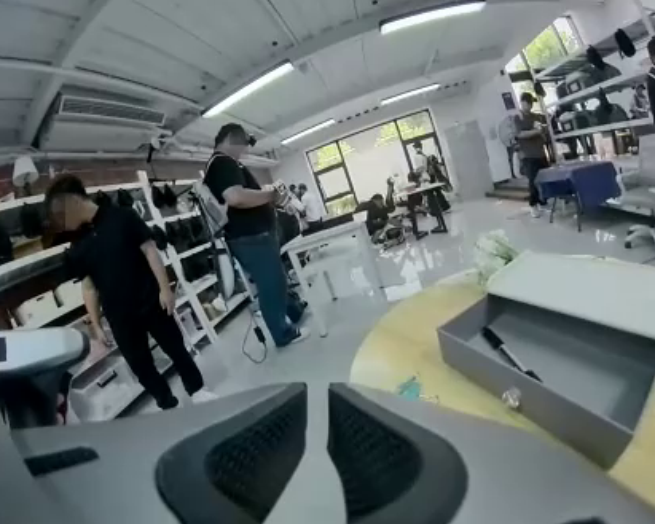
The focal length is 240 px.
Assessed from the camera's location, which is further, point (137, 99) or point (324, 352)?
point (137, 99)

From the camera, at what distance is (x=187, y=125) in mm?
2648

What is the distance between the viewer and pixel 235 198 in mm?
1319

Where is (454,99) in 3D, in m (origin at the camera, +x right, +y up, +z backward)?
(2.700, 3.416, -4.167)

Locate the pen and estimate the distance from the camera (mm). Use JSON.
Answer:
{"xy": [499, 344], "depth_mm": 262}

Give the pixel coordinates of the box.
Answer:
(568,363)

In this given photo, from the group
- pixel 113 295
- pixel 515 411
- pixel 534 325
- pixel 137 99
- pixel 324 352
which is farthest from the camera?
pixel 137 99

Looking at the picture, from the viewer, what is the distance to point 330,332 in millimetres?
1836

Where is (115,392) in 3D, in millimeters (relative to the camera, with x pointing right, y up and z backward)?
(-1503, -933, -1222)

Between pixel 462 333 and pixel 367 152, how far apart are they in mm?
5010

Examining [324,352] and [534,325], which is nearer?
[534,325]

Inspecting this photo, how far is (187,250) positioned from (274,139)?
10.586 feet

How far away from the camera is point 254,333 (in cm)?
221.9

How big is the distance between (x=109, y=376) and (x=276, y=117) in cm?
442.3

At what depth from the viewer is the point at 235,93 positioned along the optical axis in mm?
2158

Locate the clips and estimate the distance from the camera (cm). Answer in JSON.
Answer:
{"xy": [407, 387], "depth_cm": 27.0}

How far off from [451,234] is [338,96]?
3051 mm

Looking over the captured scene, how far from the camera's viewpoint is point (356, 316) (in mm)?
1946

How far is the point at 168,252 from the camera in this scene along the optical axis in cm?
207.1

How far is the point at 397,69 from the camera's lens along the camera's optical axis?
3.251 meters
